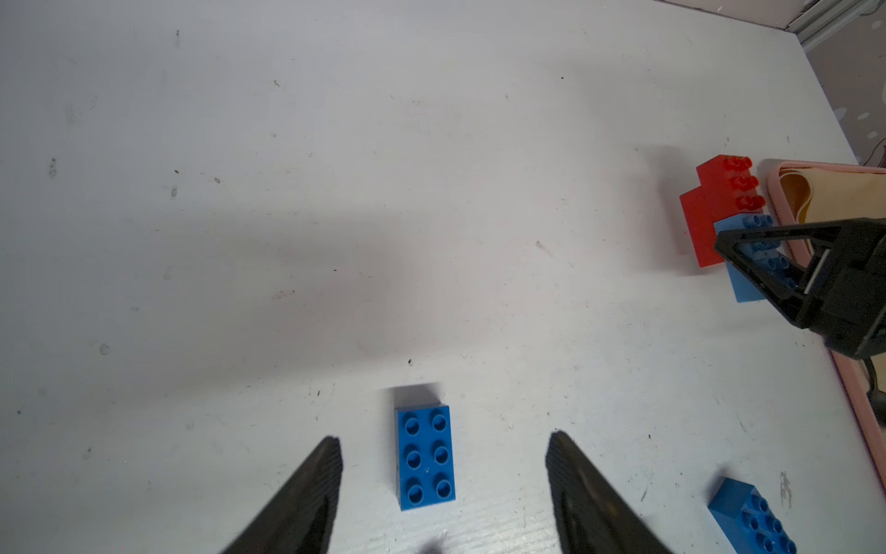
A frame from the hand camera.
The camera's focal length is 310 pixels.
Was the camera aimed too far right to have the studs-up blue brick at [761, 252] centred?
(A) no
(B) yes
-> (A)
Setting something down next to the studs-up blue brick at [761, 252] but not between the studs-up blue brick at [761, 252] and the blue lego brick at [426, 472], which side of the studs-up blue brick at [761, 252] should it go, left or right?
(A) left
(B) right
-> (B)
